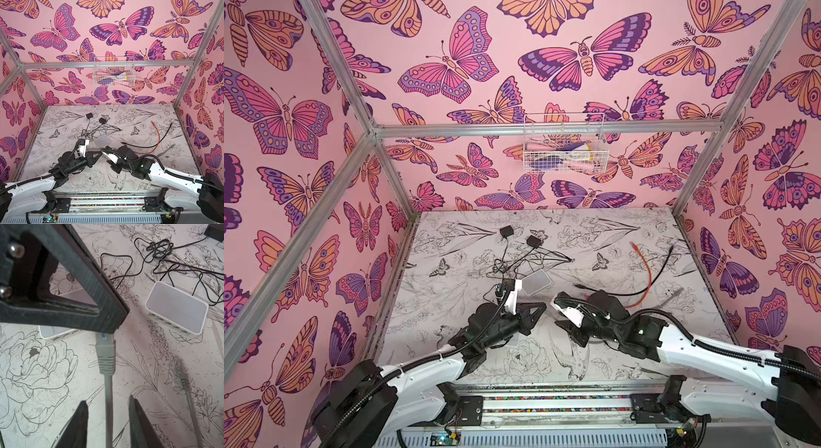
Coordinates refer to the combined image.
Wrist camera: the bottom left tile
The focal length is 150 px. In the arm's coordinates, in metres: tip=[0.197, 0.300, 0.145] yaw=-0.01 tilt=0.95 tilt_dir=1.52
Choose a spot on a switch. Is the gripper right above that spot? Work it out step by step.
Switch: at (176, 310)
Spot straight below the gripper: (106, 408)
Gap right in the picture: about 0.129 m
Gap up in the picture: about 0.140 m
Picture right, in the arm's axes = (cos(yaw), sin(yaw)) = (cos(-0.01), sin(-0.01)) = (1.000, -0.010)
Picture up, in the arm's axes = (-sin(yaw), cos(yaw)) = (0.010, 1.000)
Move = gap right * picture right + gap up * picture up = 0.129 * (1.000, -0.010) + 0.140 * (0.010, 1.000) = (0.130, 0.139) m
New position = tip + move = (0.197, 0.300) + (0.130, 0.139) = (0.327, 0.439) m
Distance to move = sqrt(0.130^2 + 0.139^2) = 0.190 m
Lined up (within 0.02 m)? 0.190 >= 0.02, so no
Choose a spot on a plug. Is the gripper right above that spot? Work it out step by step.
Plug: at (104, 350)
Spot straight below the gripper: (106, 408)
Gap right in the picture: about -0.001 m
Gap up in the picture: about 0.032 m
Picture right, in the arm's axes = (cos(yaw), sin(yaw)) = (cos(-0.01), sin(-0.01)) = (1.000, -0.010)
Picture up, in the arm's axes = (-sin(yaw), cos(yaw)) = (0.010, 1.000)
Move = gap right * picture right + gap up * picture up = -0.001 * (1.000, -0.010) + 0.032 * (0.010, 1.000) = (-0.001, 0.032) m
New position = tip + move = (0.197, 0.300) + (-0.001, 0.032) = (0.196, 0.332) m
Distance to move = sqrt((-0.001)^2 + 0.032^2) = 0.032 m
Lined up (within 0.02 m)? 0.032 >= 0.02, so no
